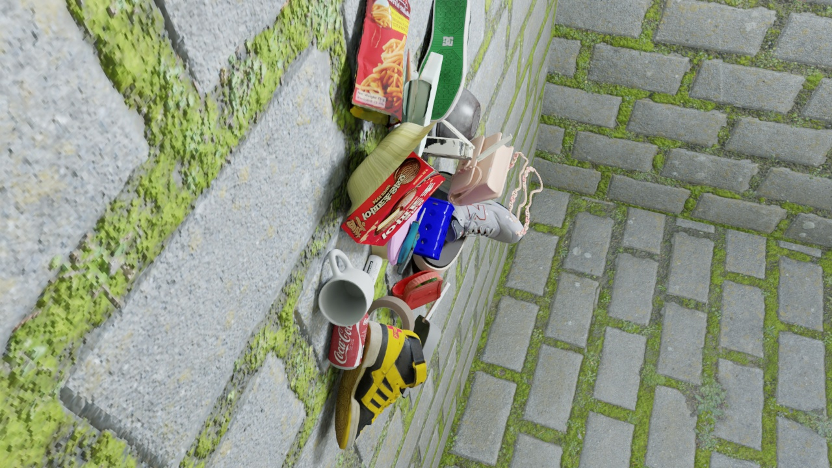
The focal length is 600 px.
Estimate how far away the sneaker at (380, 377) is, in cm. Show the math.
Edges: (402, 329), (343, 449)
Physical size parallel to the image plane ≈ 23.2 cm
Size in pixels = √((402 − 343)² + (449 − 329)²) = 134 px
Distance from the camera = focal length × physical size ÷ size in pixels = 600 × 23.2 ÷ 134 = 103.9 cm
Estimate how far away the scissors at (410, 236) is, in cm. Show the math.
Edges: (424, 207), (397, 273)
Physical size parallel to the image plane ≈ 12.8 cm
Size in pixels = √((424 − 397)² + (273 − 207)²) = 71 px
Distance from the camera = focal length × physical size ÷ size in pixels = 600 × 12.8 ÷ 71 = 108.2 cm
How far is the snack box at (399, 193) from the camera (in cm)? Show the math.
Edges: (428, 164), (354, 241)
Physical size parallel to the image plane ≈ 16.5 cm
Size in pixels = √((428 − 354)² + (241 − 164)²) = 107 px
Distance from the camera = focal length × physical size ÷ size in pixels = 600 × 16.5 ÷ 107 = 92.5 cm
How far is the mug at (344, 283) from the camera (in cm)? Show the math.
Edges: (339, 249), (339, 326)
Physical size parallel to the image plane ≈ 11.3 cm
Size in pixels = 326 − 249 = 77 px
Distance from the camera = focal length × physical size ÷ size in pixels = 600 × 11.3 ÷ 77 = 88.1 cm
